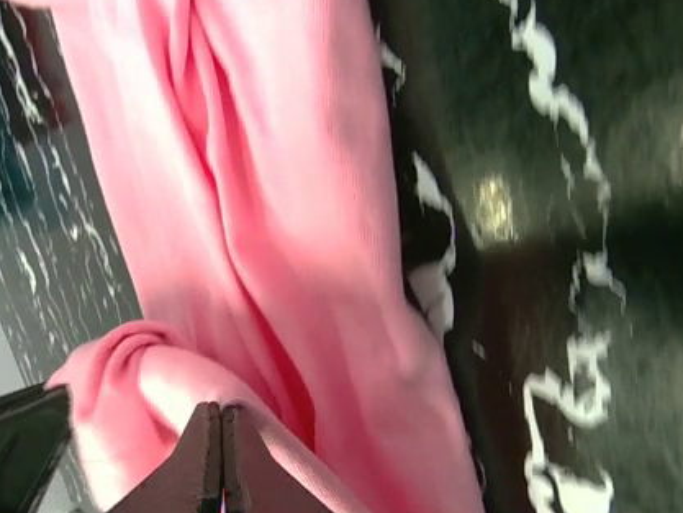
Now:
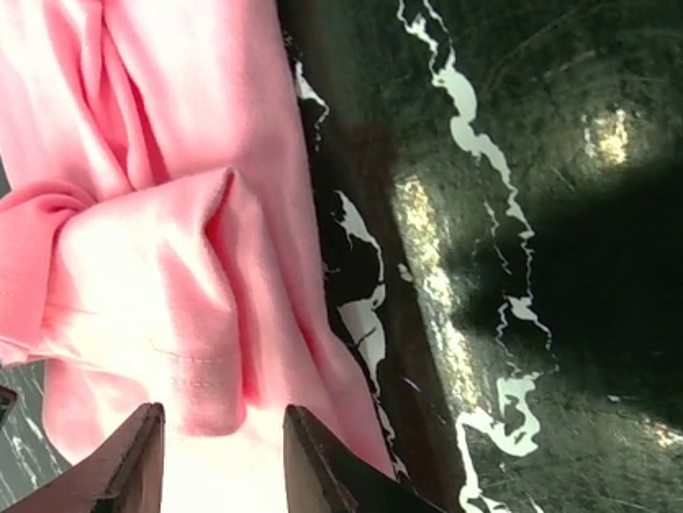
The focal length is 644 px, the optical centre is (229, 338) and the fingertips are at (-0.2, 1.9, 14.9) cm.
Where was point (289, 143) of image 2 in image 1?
[371, 114]
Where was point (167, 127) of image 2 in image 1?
[250, 102]
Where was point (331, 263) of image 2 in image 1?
[403, 229]
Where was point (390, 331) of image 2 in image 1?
[459, 298]
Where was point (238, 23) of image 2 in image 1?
out of view
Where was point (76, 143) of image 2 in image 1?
[158, 126]
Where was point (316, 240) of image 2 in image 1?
[396, 215]
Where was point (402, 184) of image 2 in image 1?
[477, 147]
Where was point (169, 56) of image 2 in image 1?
[255, 32]
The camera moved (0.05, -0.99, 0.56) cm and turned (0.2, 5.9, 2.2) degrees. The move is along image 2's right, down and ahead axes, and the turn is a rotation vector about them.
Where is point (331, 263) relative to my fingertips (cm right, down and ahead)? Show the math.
Match in image 1: (403, 229)
Lens distortion: small
Without the rotation = (403, 229) rotated by (-0.2, -5.9, -2.2) degrees = (329, 228)
Disparity in y = 228 − 263 = -35 px
Pixels from centre = 228 − 338 = -110 px
Depth = (focal length × move down − pixels from centre × move ahead) ÷ disparity = (644 × (-0.99) − (-110) × 0.56) ÷ (-35) = (-637.56 − (-61.6)) ÷ (-35) = -575.96 ÷ (-35) = 16.5 cm
Right of the camera = (x − centre x) × depth ÷ focal length = (331 − 229) × 16.5 ÷ 644 = 2.6 cm
Down from the camera = (y − centre y) × depth ÷ focal length = (263 − 338) × 16.5 ÷ 644 = -1.9 cm
From the fingertips = (right, down, depth) − fingertips = (2.6, -1.9, 16.5) − (-0.2, 1.9, 14.9) = (2.8, -3.8, 1.6) cm
Would the fingertips close on that exact spot? no
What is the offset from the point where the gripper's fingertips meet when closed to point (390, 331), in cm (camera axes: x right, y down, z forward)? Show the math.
Match in image 1: (459, 298)
Lens distortion: small
Without the rotation = (459, 298) rotated by (-0.2, -5.9, -2.2) degrees = (385, 294)
Disparity in y = 294 − 331 = -37 px
Pixels from centre = 294 − 338 = -44 px
Depth = (focal length × move down − pixels from centre × move ahead) ÷ disparity = (644 × (-0.99) − (-44) × 0.56) ÷ (-37) = (-637.56 − (-24.64)) ÷ (-37) = -612.92 ÷ (-37) = 16.6 cm
Right of the camera = (x − centre x) × depth ÷ focal length = (390 − 229) × 16.6 ÷ 644 = 4.2 cm
Down from the camera = (y − centre y) × depth ÷ focal length = (331 − 338) × 16.6 ÷ 644 = -0.2 cm
From the fingertips = (right, down, depth) − fingertips = (4.2, -0.2, 16.6) − (-0.2, 1.9, 14.9) = (4.4, -2.1, 1.7) cm
Would the fingertips close on that exact spot? no
